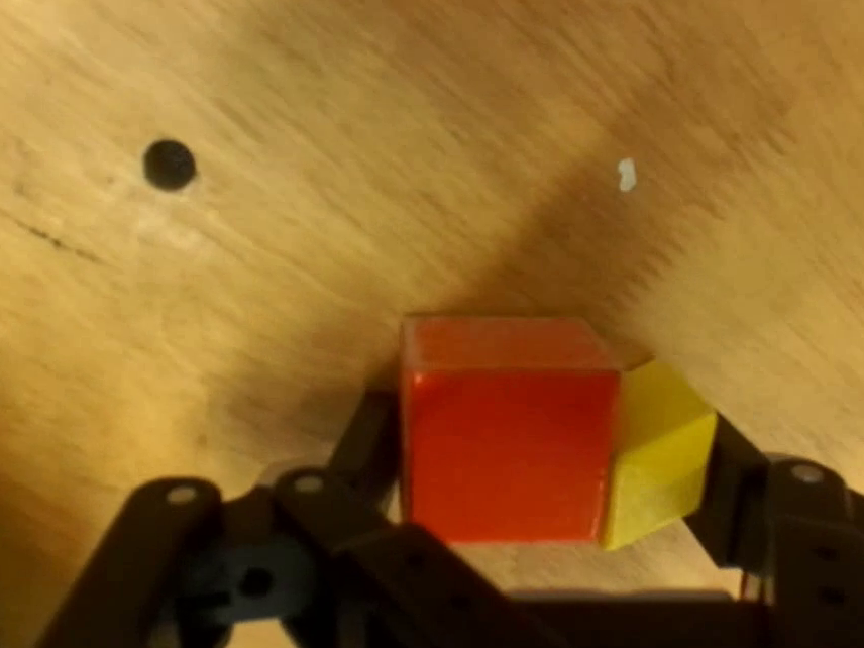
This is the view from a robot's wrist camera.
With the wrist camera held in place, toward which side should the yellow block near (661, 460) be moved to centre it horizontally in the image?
Left
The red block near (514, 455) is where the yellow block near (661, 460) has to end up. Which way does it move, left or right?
Left
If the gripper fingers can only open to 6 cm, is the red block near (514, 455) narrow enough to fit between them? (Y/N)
Y
